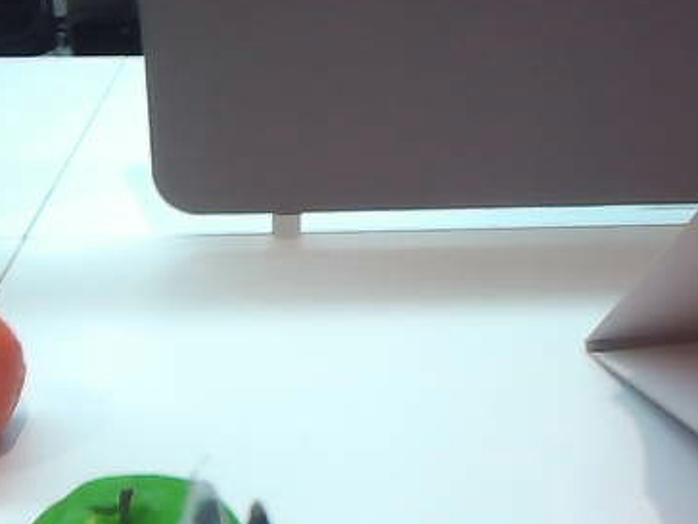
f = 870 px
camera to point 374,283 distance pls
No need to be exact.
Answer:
0.61 m, roughly.
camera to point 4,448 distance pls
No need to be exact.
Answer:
0.43 m, roughly.
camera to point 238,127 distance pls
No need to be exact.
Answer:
0.63 m, roughly.
